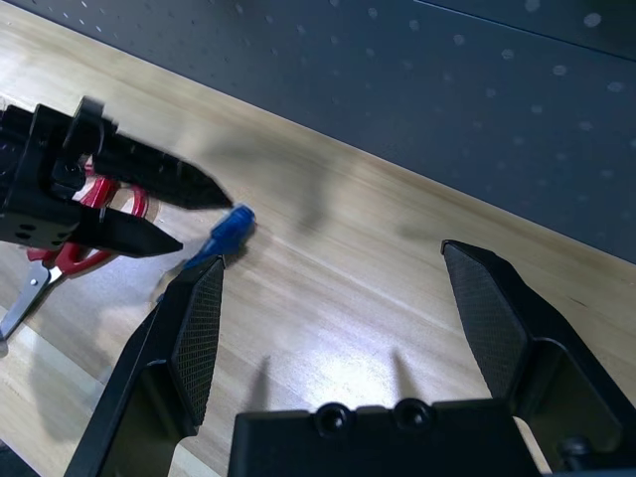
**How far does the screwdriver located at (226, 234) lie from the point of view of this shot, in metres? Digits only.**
0.251

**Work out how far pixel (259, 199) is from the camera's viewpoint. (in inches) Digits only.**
10.4

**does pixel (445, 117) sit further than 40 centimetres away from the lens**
no

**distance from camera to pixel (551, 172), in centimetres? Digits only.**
20.9

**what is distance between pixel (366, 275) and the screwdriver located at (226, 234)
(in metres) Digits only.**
0.093

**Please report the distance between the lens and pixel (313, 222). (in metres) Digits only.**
0.252

